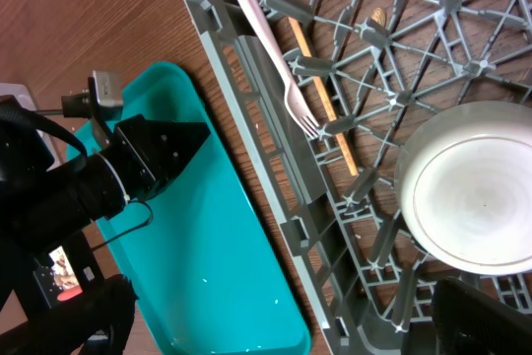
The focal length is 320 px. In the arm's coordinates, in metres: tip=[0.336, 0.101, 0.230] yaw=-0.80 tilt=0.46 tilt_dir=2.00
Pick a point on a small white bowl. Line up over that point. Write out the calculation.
Small white bowl: at (493, 191)
Spot straight below the gripper: (391, 152)
Error right in the image ≈ 0.070 m
Error up in the image ≈ 0.000 m
Image right, in the arm's axes = (cos(yaw), sin(yaw)) = (cos(-0.80), sin(-0.80)) = (0.697, -0.717)
Image up, in the arm's axes = (-sin(yaw), cos(yaw)) = (0.717, 0.697)
Move = error right · image right + error up · image up = 0.070 · (0.697, -0.717) + 0.000 · (0.717, 0.697) = (0.049, -0.050) m
New position = tip + move = (0.336, 0.101) + (0.049, -0.050) = (0.385, 0.051) m
Distance to move = √(0.049² + (-0.050)²) = 0.070 m
Lined up to begin with (within 0.02 m)? 0.070 ≥ 0.02, so no
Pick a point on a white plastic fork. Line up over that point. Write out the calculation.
White plastic fork: at (298, 107)
Spot straight below the gripper: (391, 152)
Error right in the image ≈ -0.086 m
Error up in the image ≈ 0.039 m
Image right, in the arm's axes = (cos(yaw), sin(yaw)) = (cos(-0.80), sin(-0.80)) = (0.697, -0.717)
Image up, in the arm's axes = (-sin(yaw), cos(yaw)) = (0.717, 0.697)
Move = error right · image right + error up · image up = -0.086 · (0.697, -0.717) + 0.039 · (0.717, 0.697) = (-0.032, 0.089) m
New position = tip + move = (0.336, 0.101) + (-0.032, 0.089) = (0.304, 0.190) m
Distance to move = √((-0.032)² + 0.089²) = 0.095 m
Lined up to begin with (within 0.02 m)? 0.095 ≥ 0.02, so no
